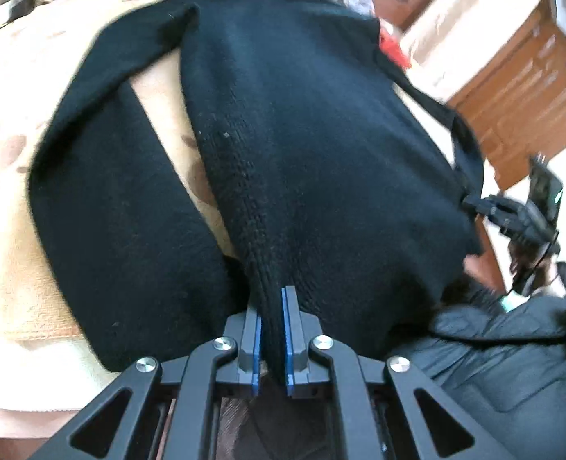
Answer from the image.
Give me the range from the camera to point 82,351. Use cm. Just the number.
9.6
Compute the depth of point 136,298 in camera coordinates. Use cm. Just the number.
11.6
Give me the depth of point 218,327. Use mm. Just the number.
123
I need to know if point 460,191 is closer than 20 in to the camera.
yep
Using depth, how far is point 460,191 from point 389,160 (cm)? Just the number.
14.8
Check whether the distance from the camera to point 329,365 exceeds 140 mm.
nope
